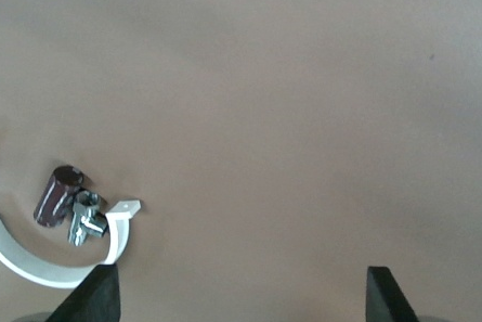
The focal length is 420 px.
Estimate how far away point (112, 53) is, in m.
0.371
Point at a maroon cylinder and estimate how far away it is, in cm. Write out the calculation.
Pixel: (66, 179)
Edge pixels: (44, 226), (73, 167)
Size in pixels = √((73 − 44)² + (226 − 167)²) = 66 px
True size ≈ 6.8 cm
Distance from the camera = focal length × true size ÷ size in pixels = 420 × 6.8 ÷ 66 = 43.3 cm
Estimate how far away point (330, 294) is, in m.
0.434
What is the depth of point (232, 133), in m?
0.383
